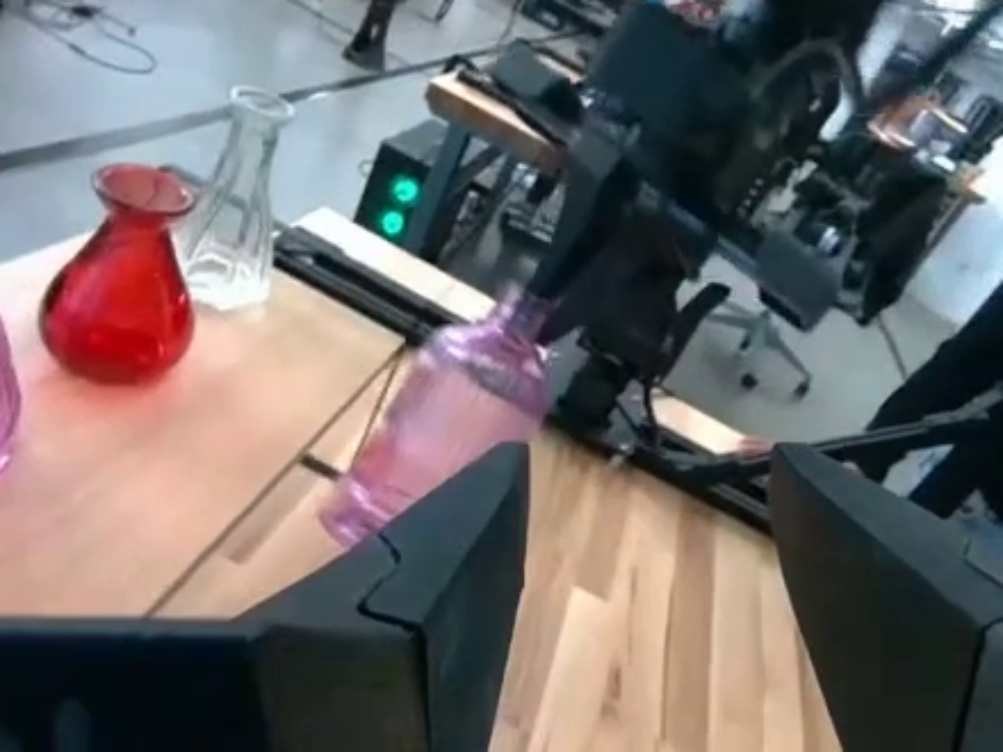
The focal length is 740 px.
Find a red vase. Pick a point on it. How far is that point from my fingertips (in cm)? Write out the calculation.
Where the fingertips would meet: at (661, 477), depth: about 11.0 cm
Red vase: at (115, 304), depth: about 35.4 cm
Forward = object depth - fingertip depth = 35.4 - 11.0 = 24.4 cm
Right of the fingertips: about -24.1 cm
Down from the fingertips: about -4.0 cm
Distance = sqrt(forward^2 + right^2 + down^2) = sqrt(24.4^2 + (-24.1)^2 + (-4.0)^2) = 34.5 cm
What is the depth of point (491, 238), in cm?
275.2
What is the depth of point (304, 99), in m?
3.394
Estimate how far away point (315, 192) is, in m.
2.740
